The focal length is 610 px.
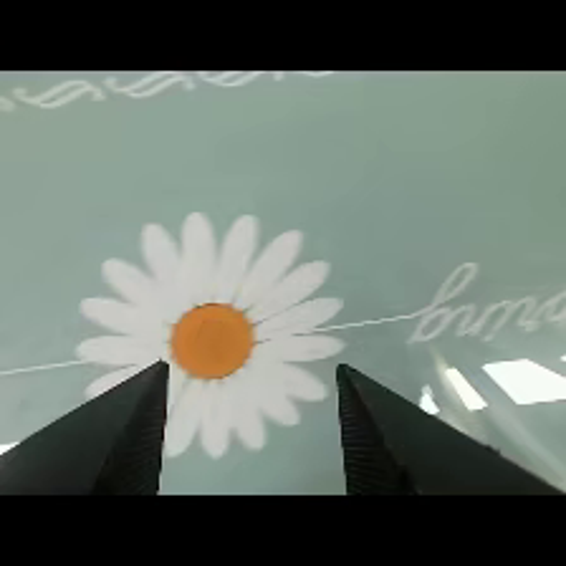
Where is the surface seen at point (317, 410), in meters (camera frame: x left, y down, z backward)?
(-0.026, 0.057, -0.295)

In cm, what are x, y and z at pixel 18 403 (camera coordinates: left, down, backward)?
(11.1, 5.0, -27.5)

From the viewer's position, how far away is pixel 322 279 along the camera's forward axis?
27.3 cm

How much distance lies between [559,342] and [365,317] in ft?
0.33

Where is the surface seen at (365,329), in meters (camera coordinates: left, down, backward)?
(-0.047, 0.017, -0.284)

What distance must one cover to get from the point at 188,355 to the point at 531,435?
18.5 centimetres

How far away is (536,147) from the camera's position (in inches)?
10.43

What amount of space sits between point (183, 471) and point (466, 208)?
18.2 cm

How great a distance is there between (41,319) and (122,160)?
0.257ft

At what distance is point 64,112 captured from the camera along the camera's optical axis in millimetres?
238

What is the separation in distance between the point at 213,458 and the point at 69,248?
12.2cm

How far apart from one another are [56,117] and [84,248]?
5.4 cm

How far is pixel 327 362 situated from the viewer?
28.7cm

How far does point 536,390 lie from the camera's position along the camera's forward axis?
1.009 ft

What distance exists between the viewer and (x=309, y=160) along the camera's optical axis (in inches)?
10.05

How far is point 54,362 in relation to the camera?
0.27m

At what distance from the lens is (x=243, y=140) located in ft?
0.82

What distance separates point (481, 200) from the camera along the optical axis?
27.0 cm
